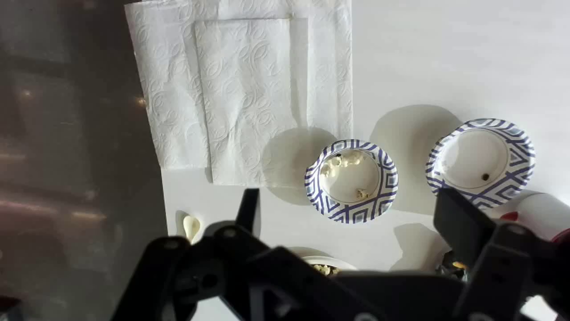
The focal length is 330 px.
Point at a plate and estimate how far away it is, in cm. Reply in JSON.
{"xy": [479, 163], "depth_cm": 51.5}
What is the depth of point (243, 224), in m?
0.126
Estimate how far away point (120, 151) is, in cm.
145.9
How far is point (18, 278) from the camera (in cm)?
190.8
